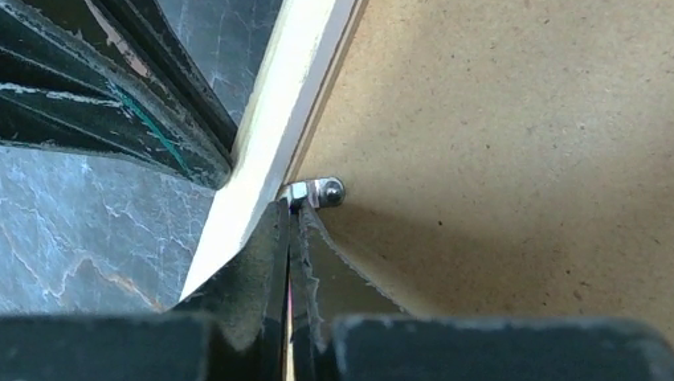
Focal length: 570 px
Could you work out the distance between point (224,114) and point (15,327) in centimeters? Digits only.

12

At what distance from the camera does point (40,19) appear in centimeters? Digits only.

10

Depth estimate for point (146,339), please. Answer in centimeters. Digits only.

3

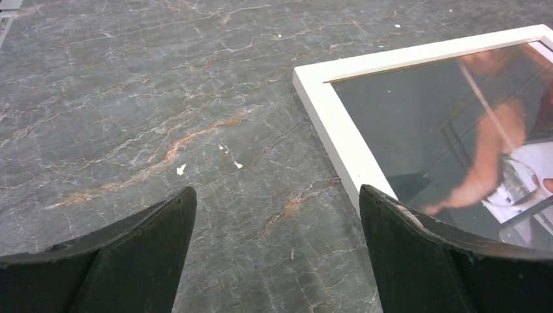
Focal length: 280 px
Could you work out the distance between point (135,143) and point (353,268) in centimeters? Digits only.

21

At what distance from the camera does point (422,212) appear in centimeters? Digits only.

22

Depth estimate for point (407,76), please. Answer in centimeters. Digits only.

31

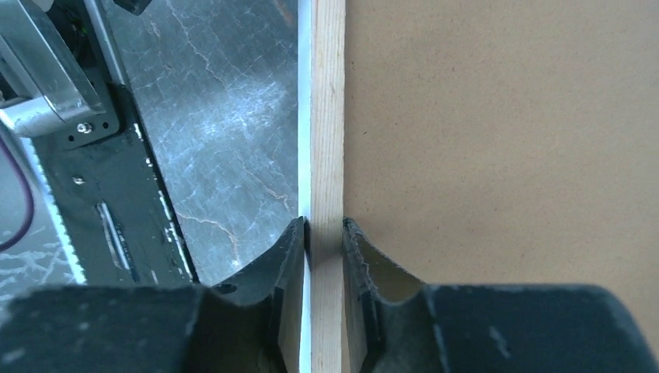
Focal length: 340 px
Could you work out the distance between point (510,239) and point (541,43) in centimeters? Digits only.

12

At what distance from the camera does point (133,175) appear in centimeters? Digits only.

33

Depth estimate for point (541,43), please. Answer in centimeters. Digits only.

20

